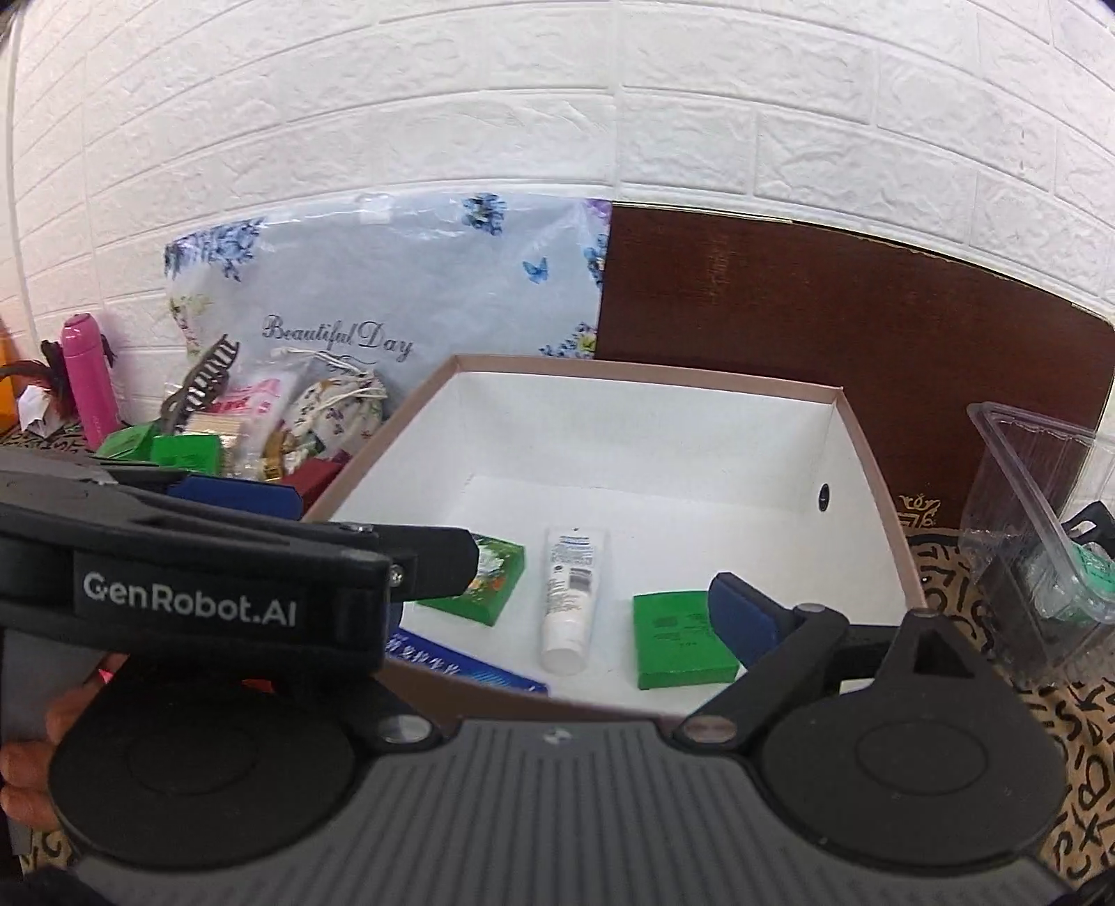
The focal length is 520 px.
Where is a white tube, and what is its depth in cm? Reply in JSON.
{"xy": [571, 599], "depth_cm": 30.7}
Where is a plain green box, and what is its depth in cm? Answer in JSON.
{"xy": [679, 647], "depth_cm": 28.0}
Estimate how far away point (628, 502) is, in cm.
41.6
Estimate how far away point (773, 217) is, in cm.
29.7
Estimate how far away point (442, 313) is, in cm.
38.5
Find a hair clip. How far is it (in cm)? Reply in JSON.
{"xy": [201, 384], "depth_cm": 37.6}
